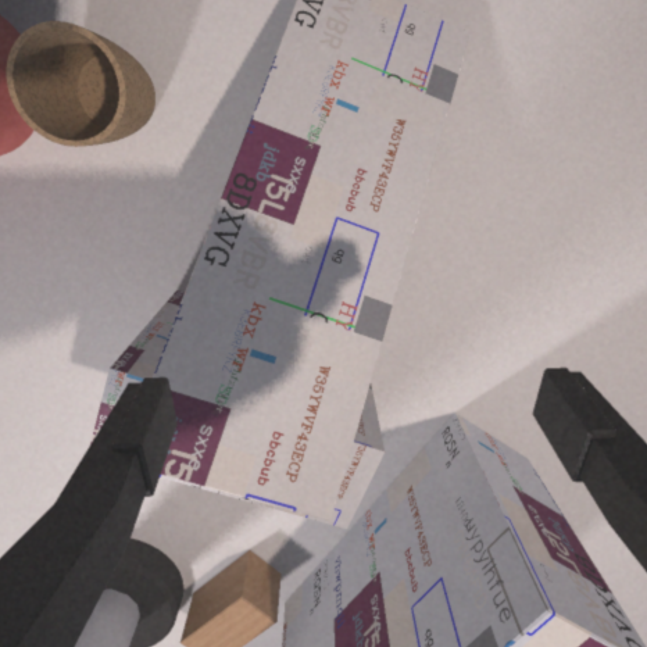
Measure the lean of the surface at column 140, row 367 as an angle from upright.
0 deg

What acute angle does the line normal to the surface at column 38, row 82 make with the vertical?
88 deg

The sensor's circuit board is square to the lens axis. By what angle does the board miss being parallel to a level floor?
23 deg

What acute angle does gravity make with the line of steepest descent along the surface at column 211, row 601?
0 deg

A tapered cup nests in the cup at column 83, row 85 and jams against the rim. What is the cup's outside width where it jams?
4.1cm

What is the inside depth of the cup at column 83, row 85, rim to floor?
4.6cm

